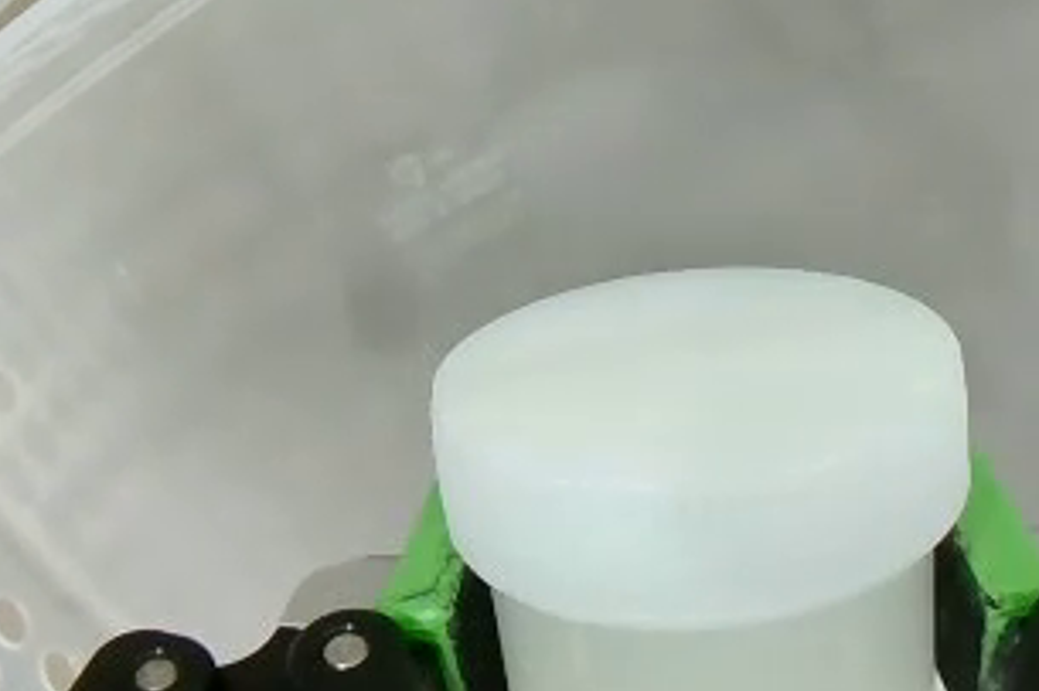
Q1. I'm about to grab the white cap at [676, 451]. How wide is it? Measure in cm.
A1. 5.4cm

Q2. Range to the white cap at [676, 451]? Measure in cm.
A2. 11.6cm

